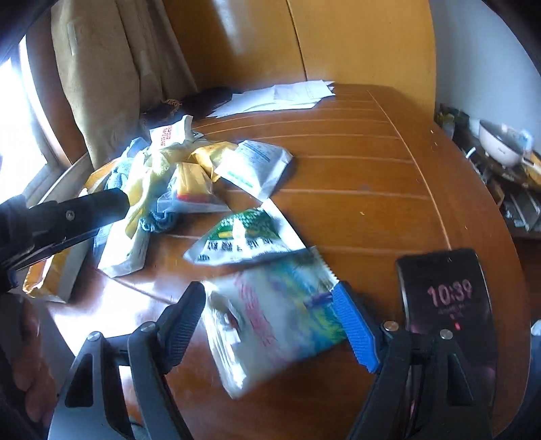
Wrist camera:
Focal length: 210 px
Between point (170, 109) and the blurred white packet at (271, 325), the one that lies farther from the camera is point (170, 109).
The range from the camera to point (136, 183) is 18.8 centimeters.
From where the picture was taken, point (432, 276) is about 10.2 centimeters away.
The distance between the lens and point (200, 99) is 55.8 centimeters.
